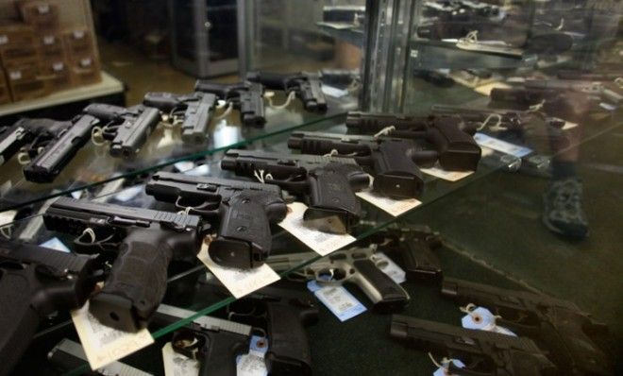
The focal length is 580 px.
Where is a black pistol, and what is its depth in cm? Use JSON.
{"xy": [132, 250], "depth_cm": 57.4}
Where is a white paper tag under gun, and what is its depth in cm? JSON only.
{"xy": [106, 339], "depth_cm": 51.9}
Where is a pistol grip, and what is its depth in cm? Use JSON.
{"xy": [138, 278], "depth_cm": 53.8}
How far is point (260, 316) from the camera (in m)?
0.818
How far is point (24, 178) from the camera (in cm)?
69.9
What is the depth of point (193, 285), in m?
0.619
